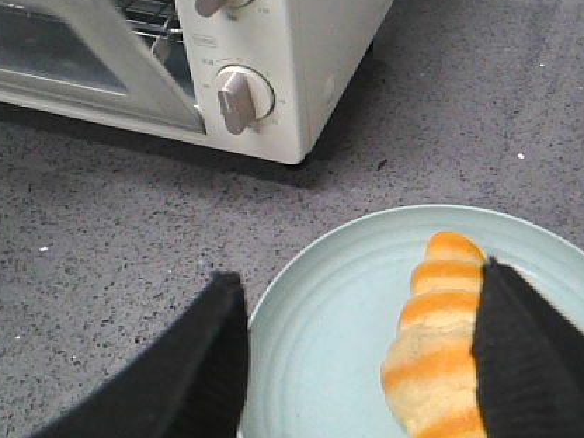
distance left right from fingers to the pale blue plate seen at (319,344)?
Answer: left 2.2 cm
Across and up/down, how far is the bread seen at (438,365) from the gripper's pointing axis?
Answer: right 3.2 cm and down 12.9 cm
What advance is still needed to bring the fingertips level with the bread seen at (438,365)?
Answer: 14.5 cm
